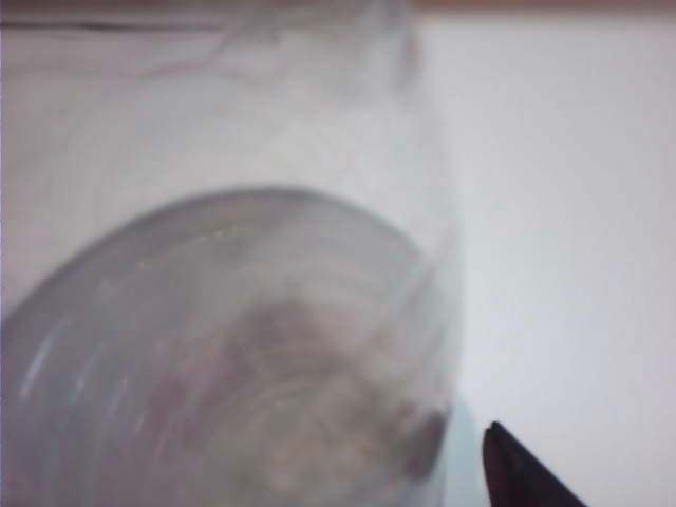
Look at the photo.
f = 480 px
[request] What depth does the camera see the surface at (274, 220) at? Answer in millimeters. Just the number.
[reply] 267
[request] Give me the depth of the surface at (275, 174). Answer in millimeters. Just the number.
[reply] 292
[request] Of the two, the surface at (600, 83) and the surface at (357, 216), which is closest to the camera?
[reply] surface at (357, 216)
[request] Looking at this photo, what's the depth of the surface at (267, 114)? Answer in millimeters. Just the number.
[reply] 333
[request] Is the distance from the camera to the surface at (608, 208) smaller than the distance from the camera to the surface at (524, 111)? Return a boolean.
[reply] True
